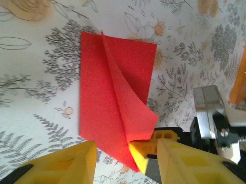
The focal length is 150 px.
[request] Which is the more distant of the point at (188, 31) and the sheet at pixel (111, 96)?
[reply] point at (188, 31)
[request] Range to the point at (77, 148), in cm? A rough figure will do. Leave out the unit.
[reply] 8
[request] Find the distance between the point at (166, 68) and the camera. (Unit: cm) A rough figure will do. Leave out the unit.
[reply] 22
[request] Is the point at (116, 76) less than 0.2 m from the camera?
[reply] yes
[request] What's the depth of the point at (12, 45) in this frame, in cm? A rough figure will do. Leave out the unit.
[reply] 10
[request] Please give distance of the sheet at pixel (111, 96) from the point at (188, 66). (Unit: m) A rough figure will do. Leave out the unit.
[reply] 0.17
